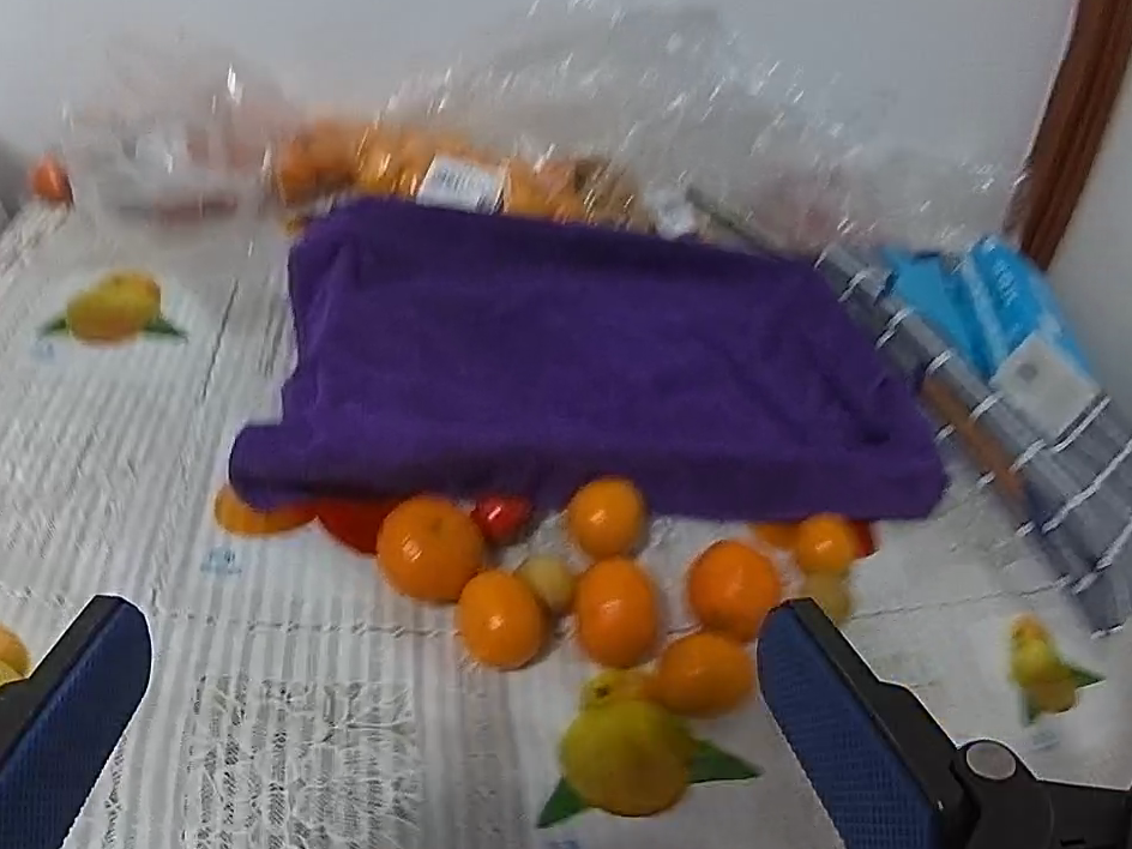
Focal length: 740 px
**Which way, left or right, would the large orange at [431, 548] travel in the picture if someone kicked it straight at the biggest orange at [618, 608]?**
Right.

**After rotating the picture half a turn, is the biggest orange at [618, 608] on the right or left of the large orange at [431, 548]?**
Left.

